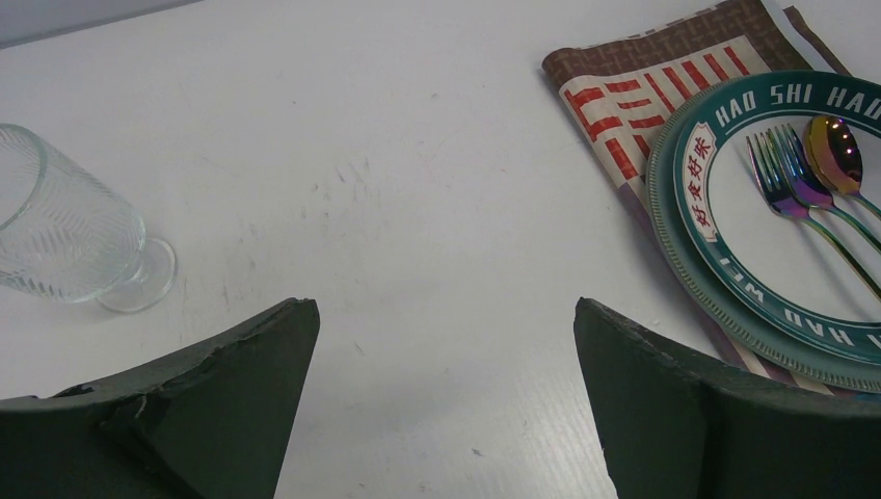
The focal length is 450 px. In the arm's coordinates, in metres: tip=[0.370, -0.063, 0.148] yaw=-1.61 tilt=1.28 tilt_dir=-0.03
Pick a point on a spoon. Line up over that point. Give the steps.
Spoon: at (830, 142)
Going straight down, the gripper lands at: (447, 370)
Error right in the picture: about 0.241 m
Error up in the picture: about 0.133 m
Picture right, in the arm's axes = (cos(yaw), sin(yaw)) = (cos(-1.61), sin(-1.61)) = (-0.039, -0.999)
Picture up, in the arm's axes = (-sin(yaw), cos(yaw)) = (0.999, -0.039)
Move = error right * picture right + error up * picture up = 0.241 * (-0.039, -0.999) + 0.133 * (0.999, -0.039) = (0.123, -0.246) m
New position = tip + move = (0.370, -0.063) + (0.123, -0.246) = (0.493, -0.309) m
Distance to move = sqrt(0.123^2 + (-0.246)^2) = 0.275 m
Lined up before moving (within 0.02 m)? 0.275 >= 0.02, so no
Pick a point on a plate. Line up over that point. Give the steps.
Plate: at (846, 373)
Going straight down, the gripper lands at: (447, 370)
Error right in the picture: about 0.208 m
Error up in the picture: about -0.007 m
Picture right, in the arm's axes = (cos(yaw), sin(yaw)) = (cos(-1.61), sin(-1.61)) = (-0.039, -0.999)
Picture up, in the arm's axes = (-sin(yaw), cos(yaw)) = (0.999, -0.039)
Move = error right * picture right + error up * picture up = 0.208 * (-0.039, -0.999) + (-0.007) * (0.999, -0.039) = (-0.015, -0.208) m
New position = tip + move = (0.370, -0.063) + (-0.015, -0.208) = (0.355, -0.271) m
Distance to move = sqrt((-0.015)^2 + (-0.208)^2) = 0.209 m
Lined up before moving (within 0.02 m)? 0.209 >= 0.02, so no
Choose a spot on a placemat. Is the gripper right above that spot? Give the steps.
Placemat: at (625, 80)
Going straight down, the gripper lands at: (447, 370)
Error right in the picture: about 0.135 m
Error up in the picture: about 0.212 m
Picture right, in the arm's axes = (cos(yaw), sin(yaw)) = (cos(-1.61), sin(-1.61)) = (-0.039, -0.999)
Picture up, in the arm's axes = (-sin(yaw), cos(yaw)) = (0.999, -0.039)
Move = error right * picture right + error up * picture up = 0.135 * (-0.039, -0.999) + 0.212 * (0.999, -0.039) = (0.207, -0.143) m
New position = tip + move = (0.370, -0.063) + (0.207, -0.143) = (0.577, -0.206) m
Distance to move = sqrt(0.207^2 + (-0.143)^2) = 0.252 m
Lined up (within 0.02 m)? 0.252 >= 0.02, so no
